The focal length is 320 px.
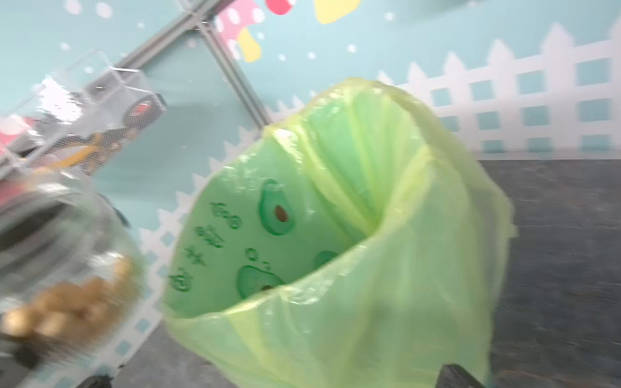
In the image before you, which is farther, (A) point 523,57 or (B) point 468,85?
(B) point 468,85

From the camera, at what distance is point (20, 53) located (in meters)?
0.552

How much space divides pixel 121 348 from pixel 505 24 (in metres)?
0.906

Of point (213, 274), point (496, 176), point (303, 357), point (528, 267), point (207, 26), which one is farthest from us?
point (207, 26)

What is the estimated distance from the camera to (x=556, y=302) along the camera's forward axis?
14.21 inches

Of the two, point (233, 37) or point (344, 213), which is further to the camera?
point (233, 37)

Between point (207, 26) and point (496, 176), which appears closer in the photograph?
point (496, 176)

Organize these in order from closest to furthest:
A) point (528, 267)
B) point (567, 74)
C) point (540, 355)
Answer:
1. point (540, 355)
2. point (528, 267)
3. point (567, 74)

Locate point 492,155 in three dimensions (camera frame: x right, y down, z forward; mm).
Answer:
(294, -57, 584)

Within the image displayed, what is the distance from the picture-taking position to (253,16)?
705 millimetres

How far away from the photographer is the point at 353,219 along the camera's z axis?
1.217ft

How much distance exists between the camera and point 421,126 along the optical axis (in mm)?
234

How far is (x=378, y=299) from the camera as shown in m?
0.176

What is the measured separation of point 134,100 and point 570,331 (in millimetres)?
693

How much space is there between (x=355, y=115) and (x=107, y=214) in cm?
24.3

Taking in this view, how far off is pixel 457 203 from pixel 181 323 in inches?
6.84

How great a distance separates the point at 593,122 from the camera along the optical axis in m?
0.485

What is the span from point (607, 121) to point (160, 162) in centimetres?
78.2

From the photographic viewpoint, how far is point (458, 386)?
8.9cm

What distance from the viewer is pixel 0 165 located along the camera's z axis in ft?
1.692

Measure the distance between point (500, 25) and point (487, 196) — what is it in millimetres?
306

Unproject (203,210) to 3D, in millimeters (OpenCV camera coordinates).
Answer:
(-114, 16, 324)

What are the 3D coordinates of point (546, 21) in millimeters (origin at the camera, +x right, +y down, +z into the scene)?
(281, -192, 448)
